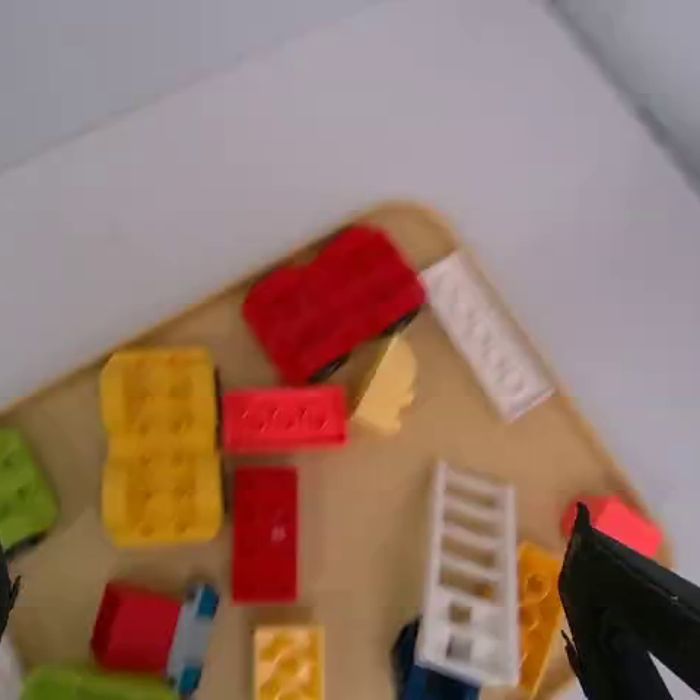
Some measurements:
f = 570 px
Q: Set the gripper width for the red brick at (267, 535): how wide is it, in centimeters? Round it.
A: 3
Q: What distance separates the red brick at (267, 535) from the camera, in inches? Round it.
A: 11
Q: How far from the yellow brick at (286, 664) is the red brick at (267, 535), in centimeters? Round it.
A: 6
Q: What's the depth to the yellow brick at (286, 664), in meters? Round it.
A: 0.26
